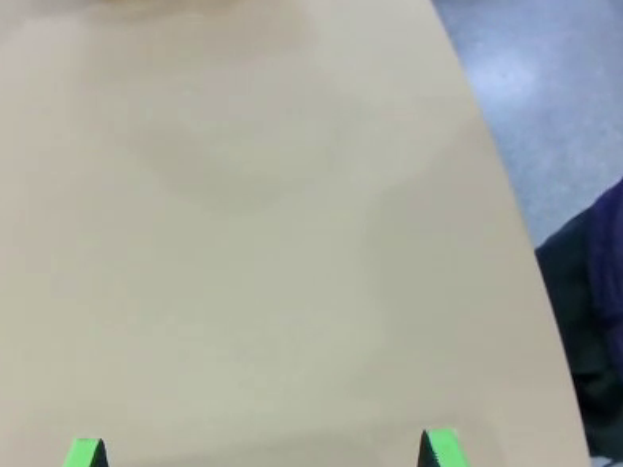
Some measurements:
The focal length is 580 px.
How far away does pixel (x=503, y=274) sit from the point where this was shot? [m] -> 0.505 m
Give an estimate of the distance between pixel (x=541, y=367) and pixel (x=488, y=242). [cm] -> 12.3 cm
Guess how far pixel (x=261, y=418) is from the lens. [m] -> 0.440 m
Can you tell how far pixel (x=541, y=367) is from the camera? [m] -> 0.470 m
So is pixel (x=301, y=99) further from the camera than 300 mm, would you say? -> Yes
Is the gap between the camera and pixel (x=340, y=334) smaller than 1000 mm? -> Yes
